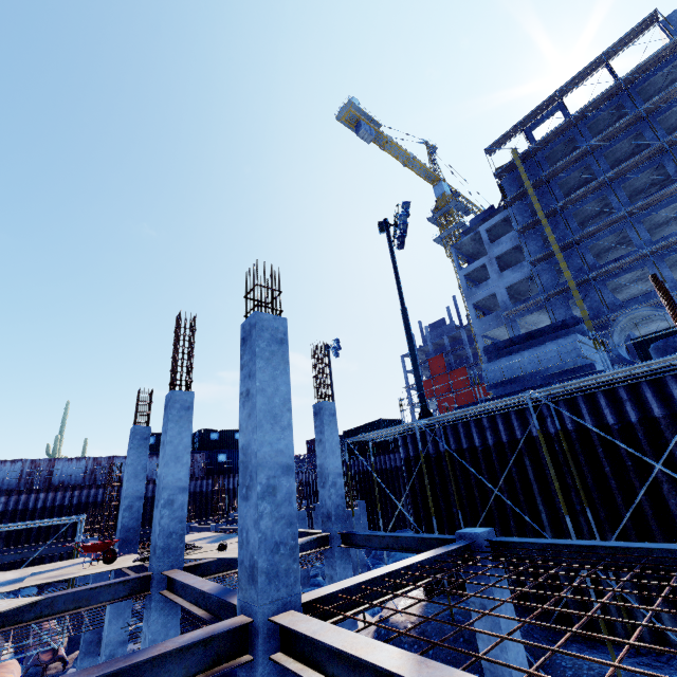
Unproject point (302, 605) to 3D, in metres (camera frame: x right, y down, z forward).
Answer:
(-0.50, 3.64, 4.61)

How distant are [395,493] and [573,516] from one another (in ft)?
53.1

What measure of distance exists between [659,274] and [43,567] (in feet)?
132

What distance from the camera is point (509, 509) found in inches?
424

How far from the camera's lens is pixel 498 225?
40469 mm

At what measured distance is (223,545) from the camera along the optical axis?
9.15 meters

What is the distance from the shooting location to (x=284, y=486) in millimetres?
4789

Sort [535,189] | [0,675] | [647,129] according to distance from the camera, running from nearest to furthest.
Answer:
[0,675]
[647,129]
[535,189]

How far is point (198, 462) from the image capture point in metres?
33.8

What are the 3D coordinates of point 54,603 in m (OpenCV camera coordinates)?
(-5.50, 5.13, 6.56)

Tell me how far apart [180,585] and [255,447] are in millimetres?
4527

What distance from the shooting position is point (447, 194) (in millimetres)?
61125

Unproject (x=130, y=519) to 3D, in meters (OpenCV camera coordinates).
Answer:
(-7.04, 6.15, 11.47)

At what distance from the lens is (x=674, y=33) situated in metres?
29.1

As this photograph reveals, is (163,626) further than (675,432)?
No

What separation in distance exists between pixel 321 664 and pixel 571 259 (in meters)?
38.1

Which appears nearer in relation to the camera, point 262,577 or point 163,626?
point 262,577

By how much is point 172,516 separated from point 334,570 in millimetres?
5147

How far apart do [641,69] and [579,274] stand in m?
18.1

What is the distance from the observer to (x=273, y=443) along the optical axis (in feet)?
16.2

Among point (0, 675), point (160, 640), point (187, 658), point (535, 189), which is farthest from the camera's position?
point (535, 189)

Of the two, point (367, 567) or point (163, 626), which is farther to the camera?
point (367, 567)

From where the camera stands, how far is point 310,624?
373cm
